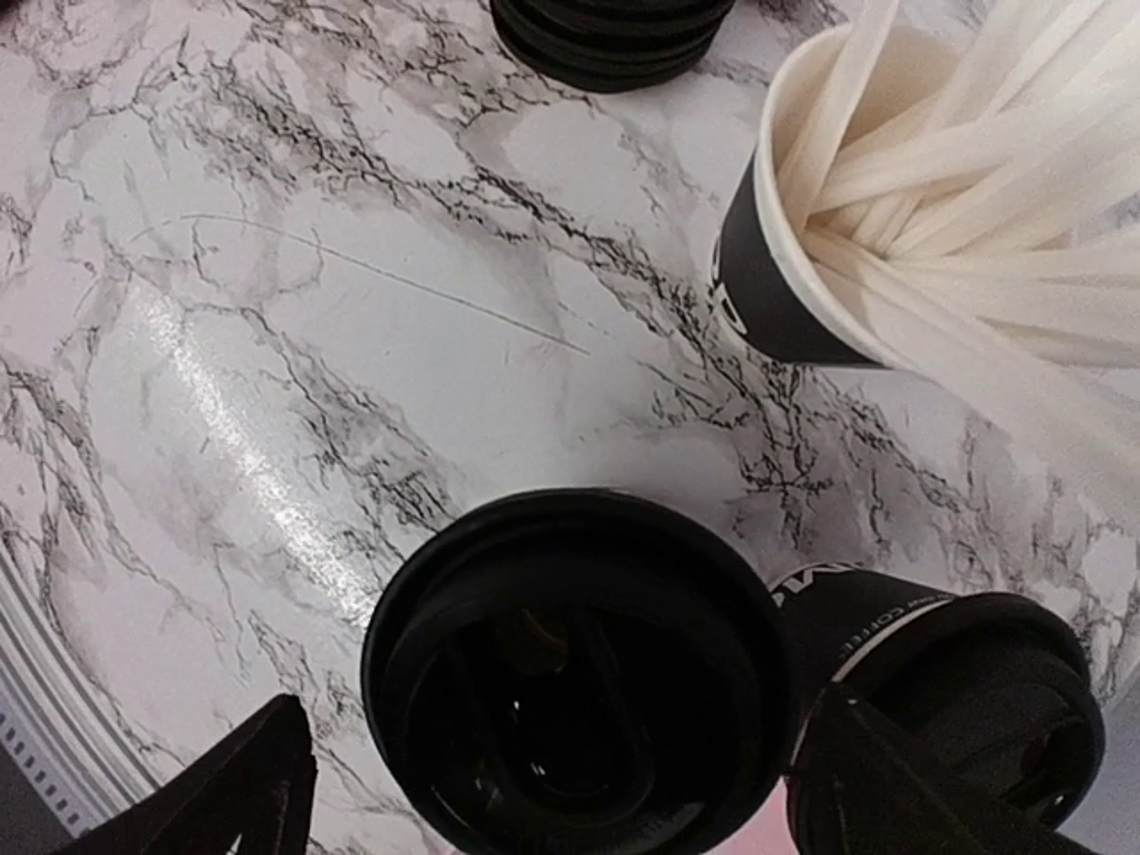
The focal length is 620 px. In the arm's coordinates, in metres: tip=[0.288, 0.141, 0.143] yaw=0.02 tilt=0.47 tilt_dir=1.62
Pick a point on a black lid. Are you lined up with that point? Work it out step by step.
Black lid: pixel (517, 738)
Going straight down, the gripper lands at: (562, 724)
Gap right in the image ~ -0.008 m
Gap up in the image ~ -0.003 m
Image right, in the arm's axes = (cos(yaw), sin(yaw)) = (cos(0.02), sin(0.02)) = (1.000, 0.020)
Image up, in the arm's axes = (-sin(yaw), cos(yaw)) = (-0.020, 1.000)
Move = gap right * image right + gap up * image up = -0.008 * (1.000, 0.020) + (-0.003) * (-0.020, 1.000) = (-0.008, -0.003) m
Goal = tip + move = (0.288, 0.141) + (-0.008, -0.003) = (0.280, 0.138) m
Length of the move = sqrt((-0.008)**2 + (-0.003)**2) = 0.009 m
Lined up (within 0.02 m)? 0.009 < 0.02, so yes
